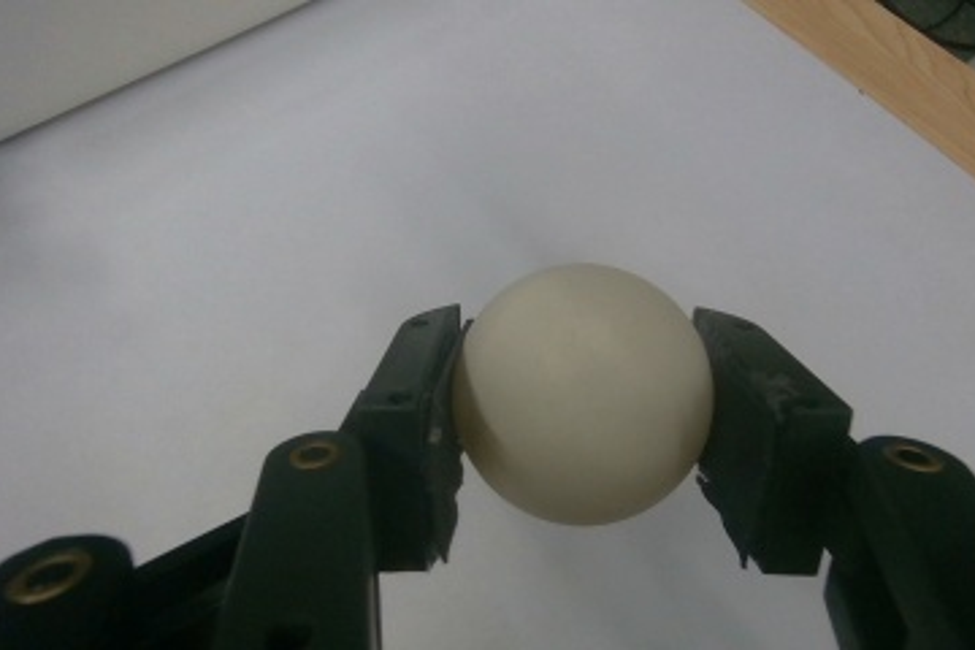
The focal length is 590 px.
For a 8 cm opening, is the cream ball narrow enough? Yes.
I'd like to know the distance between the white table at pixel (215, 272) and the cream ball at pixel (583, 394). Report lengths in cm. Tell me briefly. Just about 22.3 cm.
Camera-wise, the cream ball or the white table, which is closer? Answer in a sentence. The cream ball is closest.
